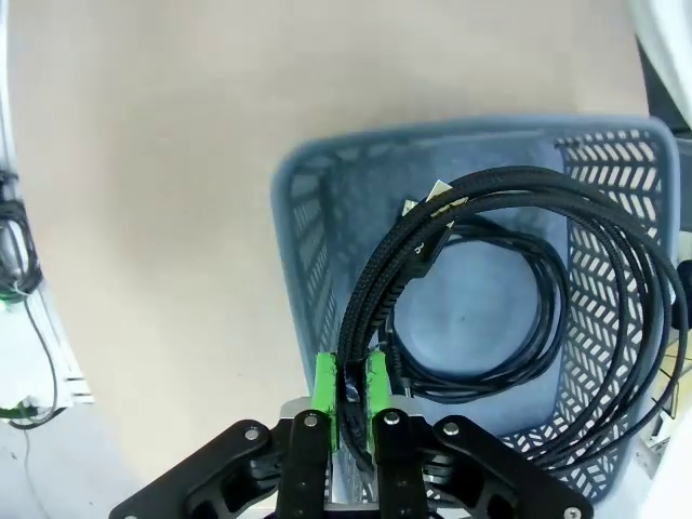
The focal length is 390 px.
1. From this vantage point, how far off is the point at <546, 397>? Reply in plain English.
Along the camera's viewing axis, the point at <546, 397> is 339 millimetres out.
2. What distance is the point at <657, 116> from the camera at? Reply in plain English.
The distance between the lens and the point at <657, 116> is 266 millimetres.
3. What's the camera depth reading for the point at <94, 399>? Reply in plain English.
The scene depth at the point at <94, 399> is 341 millimetres.
4. From the camera's viewpoint, is the point at <291, 300> closer in than the point at <398, 281>? Write 1 for yes and 0 for no.
0
5. Which of these two is further from the camera: the point at <345, 180>, the point at <494, 452>? Reply in plain English.
Of the point at <345, 180> and the point at <494, 452>, the one with the larger depth is the point at <345, 180>.
